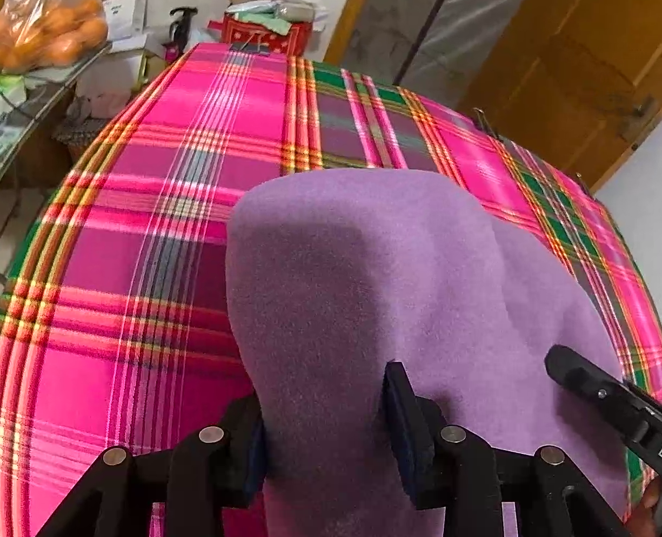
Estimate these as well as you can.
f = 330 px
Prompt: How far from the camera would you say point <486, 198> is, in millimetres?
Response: 290 millimetres.

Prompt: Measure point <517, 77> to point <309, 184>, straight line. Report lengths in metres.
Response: 1.571 metres.

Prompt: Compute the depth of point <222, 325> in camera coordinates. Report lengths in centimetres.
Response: 14.7 centimetres.

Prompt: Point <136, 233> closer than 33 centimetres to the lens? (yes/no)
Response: Yes.

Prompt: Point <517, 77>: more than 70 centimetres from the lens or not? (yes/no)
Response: Yes.

